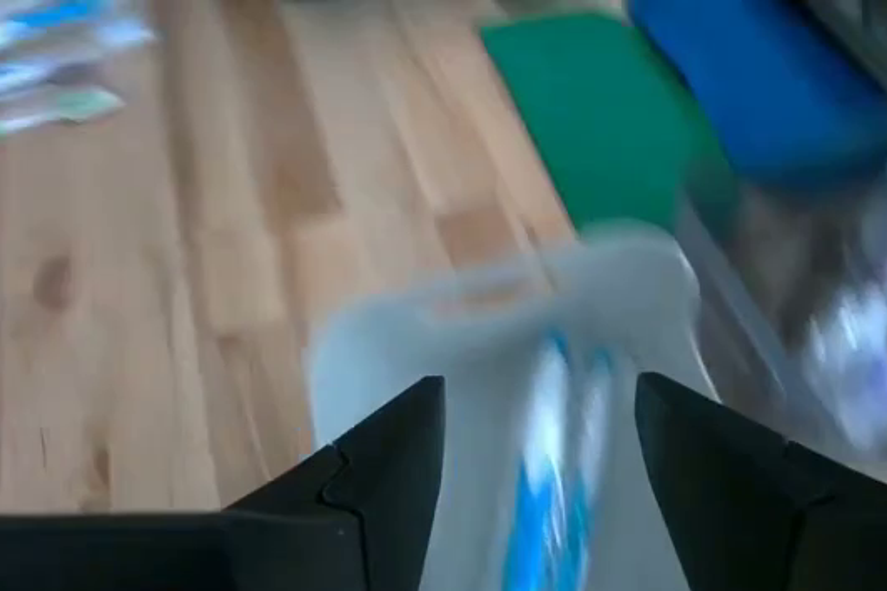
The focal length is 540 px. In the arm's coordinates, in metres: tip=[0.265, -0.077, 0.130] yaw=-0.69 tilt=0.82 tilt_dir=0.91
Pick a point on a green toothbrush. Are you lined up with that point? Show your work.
Green toothbrush: at (84, 102)
Where the gripper would land if it went straight down: (535, 473)
Error right in the image ≈ -0.266 m
Error up in the image ≈ 0.217 m
Image right, in the arm's axes = (cos(yaw), sin(yaw)) = (cos(-0.69), sin(-0.69)) = (0.771, -0.637)
Image up, in the arm's axes = (-sin(yaw), cos(yaw)) = (0.637, 0.771)
Move = error right * image right + error up * image up = -0.266 * (0.771, -0.637) + 0.217 * (0.637, 0.771) = (-0.067, 0.337) m
Goal = tip + move = (0.265, -0.077) + (-0.067, 0.337) = (0.198, 0.260) m
Distance to move = sqrt((-0.067)^2 + 0.337^2) = 0.344 m
Lined up (within 0.02 m)? 0.344 >= 0.02, so no
